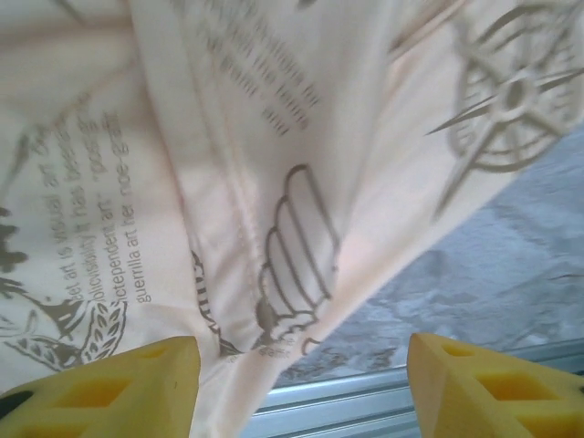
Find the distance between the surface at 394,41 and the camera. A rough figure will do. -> about 13 centimetres
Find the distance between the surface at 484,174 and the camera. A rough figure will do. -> about 18 centimetres
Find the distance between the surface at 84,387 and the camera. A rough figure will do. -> about 7 centimetres
